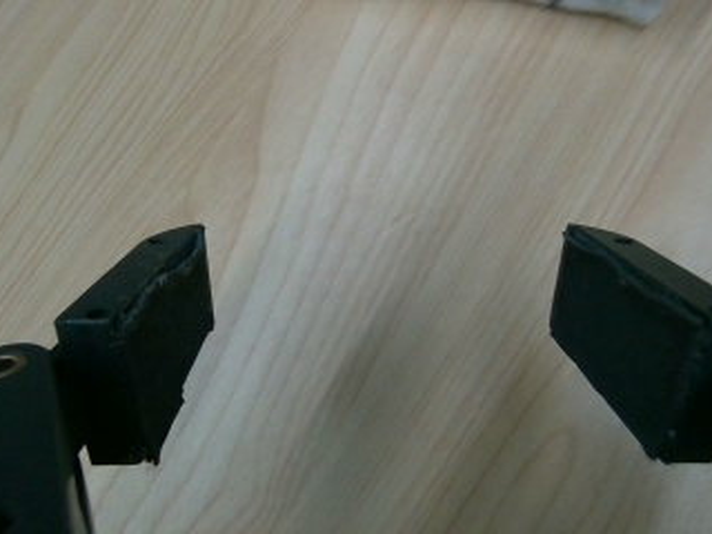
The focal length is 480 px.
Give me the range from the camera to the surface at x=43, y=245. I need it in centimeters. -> 17.0 cm
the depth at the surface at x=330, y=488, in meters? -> 0.123 m
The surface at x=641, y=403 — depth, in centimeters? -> 7.9 cm
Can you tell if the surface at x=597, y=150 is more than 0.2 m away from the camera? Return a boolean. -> False
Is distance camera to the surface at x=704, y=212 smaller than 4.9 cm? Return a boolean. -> False
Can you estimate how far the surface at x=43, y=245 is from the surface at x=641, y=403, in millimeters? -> 185 mm
